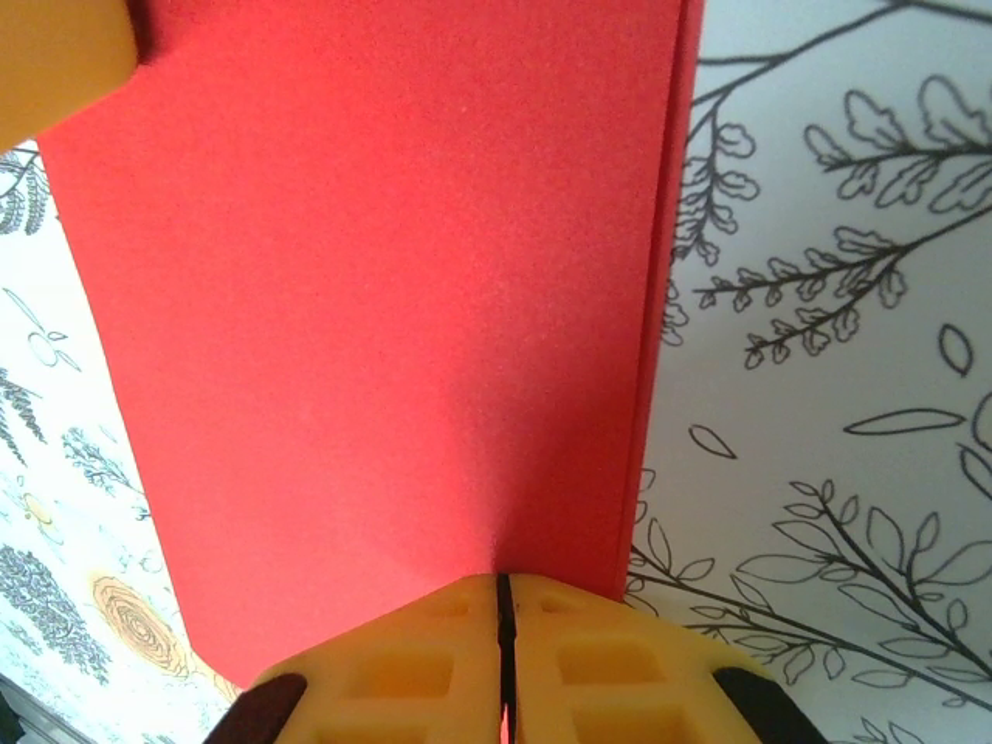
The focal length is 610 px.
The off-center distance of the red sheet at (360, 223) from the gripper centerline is 18mm to the left.
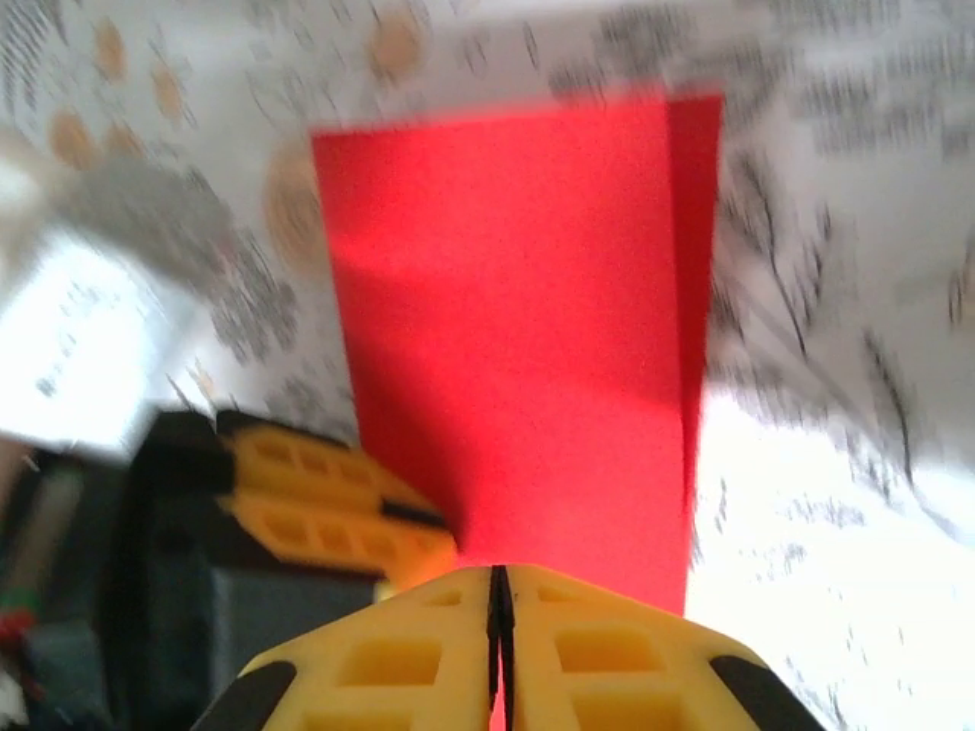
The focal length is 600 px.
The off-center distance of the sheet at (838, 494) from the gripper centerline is 66mm to the right.
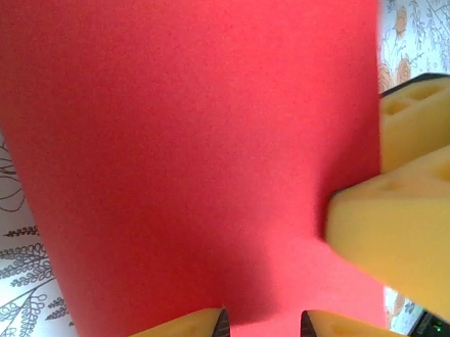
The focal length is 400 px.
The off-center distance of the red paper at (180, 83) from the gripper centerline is 16mm to the left.
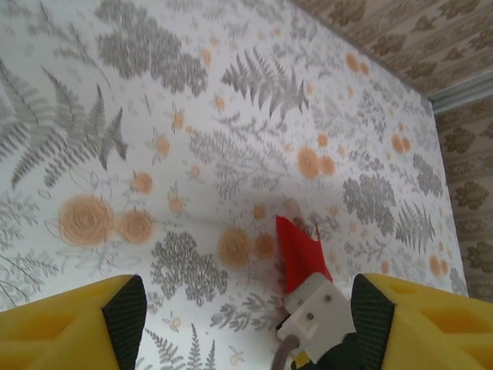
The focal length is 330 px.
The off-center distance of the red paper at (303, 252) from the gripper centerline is 70mm to the right.
